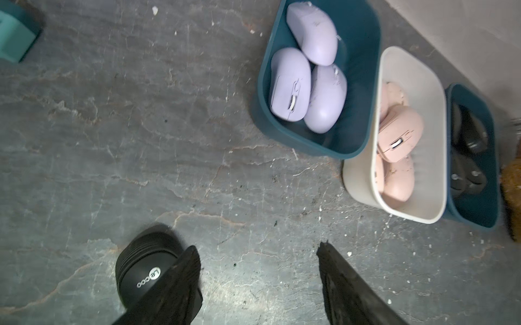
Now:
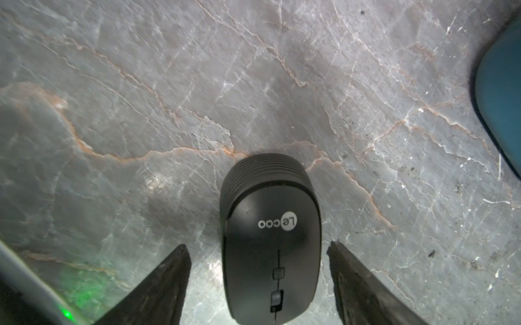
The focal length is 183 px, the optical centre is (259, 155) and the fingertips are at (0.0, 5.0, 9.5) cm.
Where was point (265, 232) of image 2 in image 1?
[143, 288]
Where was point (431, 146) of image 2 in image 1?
[247, 166]
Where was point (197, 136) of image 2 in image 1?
[88, 255]
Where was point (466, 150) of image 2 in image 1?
[270, 156]
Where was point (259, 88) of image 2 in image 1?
[117, 202]
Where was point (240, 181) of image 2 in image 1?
[121, 267]
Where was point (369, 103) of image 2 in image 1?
[195, 168]
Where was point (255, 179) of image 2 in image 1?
[128, 263]
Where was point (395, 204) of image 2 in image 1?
[239, 211]
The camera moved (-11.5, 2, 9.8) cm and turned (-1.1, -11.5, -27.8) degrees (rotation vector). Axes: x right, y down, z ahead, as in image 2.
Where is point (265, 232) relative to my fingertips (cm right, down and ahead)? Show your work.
Same point in image 1: (143, 288)
Lens distortion: small
Without the rotation = (143, 288) rotated by (1.1, 11.5, 27.8) degrees = (149, 215)
Shift in x = 149 - 265 = -116 px
Pixels from centre = 149 - 259 = -110 px
Depth = (focal length × move right - pixels from centre × move ahead) / shift = (183 × (-11.5) - (-110) × 9.8) / (-116) = (-2104.5 - (-1078)) / (-116) = -1026.5 / (-116) = 8.8 cm
Right of the camera ≈ 0.3 cm
Down from the camera ≈ 3.5 cm
Offset = (right, down, depth) - fingertips = (0.3, 3.5, 8.8) - (0.0, 5.0, 9.5) = (0.3, -1.5, -0.7) cm
If I closed now, would that point be between the fingertips? maybe
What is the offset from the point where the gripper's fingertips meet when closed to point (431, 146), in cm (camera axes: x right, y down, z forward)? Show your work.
Same point in image 1: (247, 166)
Lens distortion: small
Without the rotation = (247, 166) rotated by (1.1, 11.5, 27.8) degrees = (280, 165)
Shift in x = 280 - 431 = -151 px
Pixels from centre = 280 - 259 = 21 px
Depth = (focal length × move right - pixels from centre × move ahead) / shift = (183 × (-11.5) - 21 × 9.8) / (-151) = (-2104.5 - 205.8) / (-151) = -2310.3 / (-151) = 15.3 cm
Right of the camera = (x - centre x) × depth / focal length = (431 - 259) × 15.3 / 183 = 14.4 cm
Down from the camera = (y - centre y) × depth / focal length = (146 - 155) × 15.3 / 183 = -0.8 cm
Offset = (right, down, depth) - fingertips = (14.4, -0.8, 15.3) - (0.0, 5.0, 9.5) = (14.4, -5.8, 5.8) cm
If I closed now, would that point be between the fingertips? no
